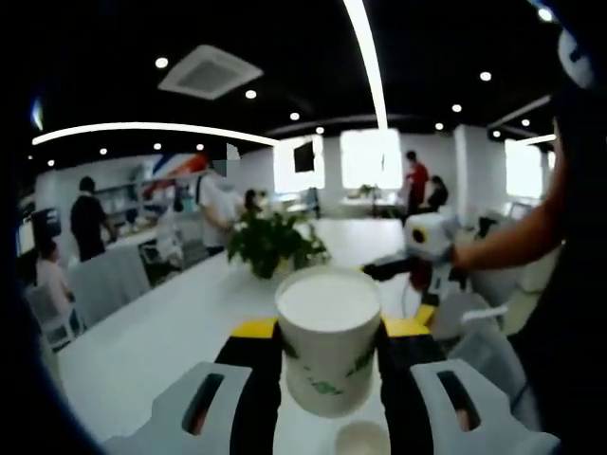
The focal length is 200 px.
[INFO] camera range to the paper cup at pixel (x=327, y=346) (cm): 8
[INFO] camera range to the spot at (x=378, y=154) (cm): 509
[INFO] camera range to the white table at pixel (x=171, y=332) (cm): 47
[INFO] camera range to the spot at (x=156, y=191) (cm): 366
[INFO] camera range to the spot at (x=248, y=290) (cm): 77
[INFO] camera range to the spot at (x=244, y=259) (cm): 78
